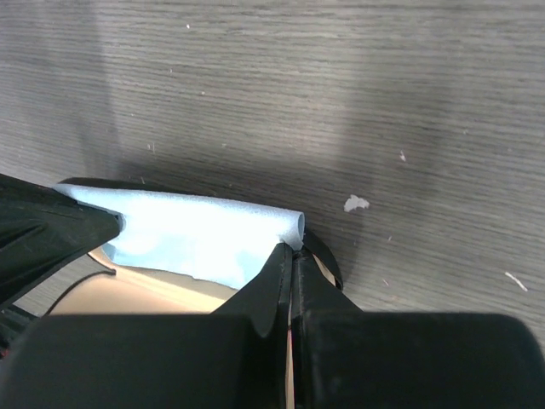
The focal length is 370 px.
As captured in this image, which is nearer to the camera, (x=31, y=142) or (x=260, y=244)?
(x=260, y=244)

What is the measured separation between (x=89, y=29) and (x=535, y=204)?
7.80 inches

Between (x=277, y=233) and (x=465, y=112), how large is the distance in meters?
0.079

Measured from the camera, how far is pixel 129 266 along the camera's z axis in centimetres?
20.7

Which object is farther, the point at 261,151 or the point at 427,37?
the point at 261,151

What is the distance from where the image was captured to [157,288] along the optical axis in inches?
7.90

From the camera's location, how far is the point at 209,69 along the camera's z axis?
0.503ft

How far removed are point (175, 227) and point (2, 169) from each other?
166mm

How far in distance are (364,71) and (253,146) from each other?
56 millimetres

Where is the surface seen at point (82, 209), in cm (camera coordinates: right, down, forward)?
(-9.1, 0.2, 18.2)

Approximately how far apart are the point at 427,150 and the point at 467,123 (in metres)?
0.015

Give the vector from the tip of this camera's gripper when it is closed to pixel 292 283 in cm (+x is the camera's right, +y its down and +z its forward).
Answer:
(-0.2, 0.2, -4.5)

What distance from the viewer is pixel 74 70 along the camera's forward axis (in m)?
0.192

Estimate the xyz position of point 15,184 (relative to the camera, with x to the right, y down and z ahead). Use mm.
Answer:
(-113, -9, 169)

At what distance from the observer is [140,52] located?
0.548ft

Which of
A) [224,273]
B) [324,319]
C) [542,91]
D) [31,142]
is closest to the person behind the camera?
[324,319]

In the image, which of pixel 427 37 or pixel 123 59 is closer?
pixel 427 37

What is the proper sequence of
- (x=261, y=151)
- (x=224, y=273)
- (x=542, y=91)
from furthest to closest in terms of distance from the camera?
(x=224, y=273) > (x=261, y=151) > (x=542, y=91)

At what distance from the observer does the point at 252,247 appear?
6.60 inches

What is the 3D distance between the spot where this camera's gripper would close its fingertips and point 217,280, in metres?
0.058

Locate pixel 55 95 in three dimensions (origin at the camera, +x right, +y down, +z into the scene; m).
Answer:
(-0.117, -0.059, 0.207)

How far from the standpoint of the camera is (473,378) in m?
0.029

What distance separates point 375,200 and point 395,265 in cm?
2.9

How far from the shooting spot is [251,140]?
157 millimetres

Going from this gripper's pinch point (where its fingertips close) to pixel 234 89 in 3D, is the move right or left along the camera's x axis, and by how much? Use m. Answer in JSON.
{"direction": "left", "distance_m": 0.023}

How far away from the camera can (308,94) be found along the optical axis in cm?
13.7

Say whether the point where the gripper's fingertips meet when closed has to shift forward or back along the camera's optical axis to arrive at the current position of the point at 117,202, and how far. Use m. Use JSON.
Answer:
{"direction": "forward", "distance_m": 0.034}
